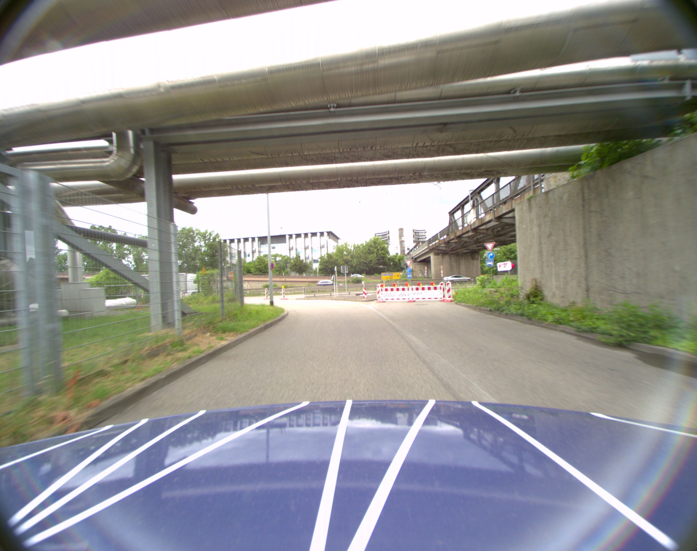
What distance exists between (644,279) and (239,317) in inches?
453

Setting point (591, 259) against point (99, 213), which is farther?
point (591, 259)

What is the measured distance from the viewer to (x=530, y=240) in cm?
907

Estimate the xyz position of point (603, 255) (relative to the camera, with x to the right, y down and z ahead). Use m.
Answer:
(6.68, -0.59, 6.46)

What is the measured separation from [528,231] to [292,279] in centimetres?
5147

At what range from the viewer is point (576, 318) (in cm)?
598

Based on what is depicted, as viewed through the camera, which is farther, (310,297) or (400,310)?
(310,297)

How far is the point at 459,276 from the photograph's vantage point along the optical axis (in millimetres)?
44173

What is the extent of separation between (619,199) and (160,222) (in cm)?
1125

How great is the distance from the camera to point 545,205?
8.29 meters

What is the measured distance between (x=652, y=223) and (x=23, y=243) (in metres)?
10.5

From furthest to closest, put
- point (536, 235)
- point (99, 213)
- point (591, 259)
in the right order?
1. point (536, 235)
2. point (591, 259)
3. point (99, 213)

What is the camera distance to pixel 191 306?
581cm

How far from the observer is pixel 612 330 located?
5.49 metres

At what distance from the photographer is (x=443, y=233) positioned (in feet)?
115

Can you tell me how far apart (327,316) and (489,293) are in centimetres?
925

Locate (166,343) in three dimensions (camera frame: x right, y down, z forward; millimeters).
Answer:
(-3787, 1338, 5065)

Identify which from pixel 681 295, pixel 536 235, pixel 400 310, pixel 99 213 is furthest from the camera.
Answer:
pixel 400 310

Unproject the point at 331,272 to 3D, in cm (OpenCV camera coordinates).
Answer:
(-519, -157, 6820)

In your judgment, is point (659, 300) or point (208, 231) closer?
point (659, 300)

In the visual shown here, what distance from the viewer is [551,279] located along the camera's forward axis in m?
8.17

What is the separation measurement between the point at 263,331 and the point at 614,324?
909cm

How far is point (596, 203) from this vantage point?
21.4 ft
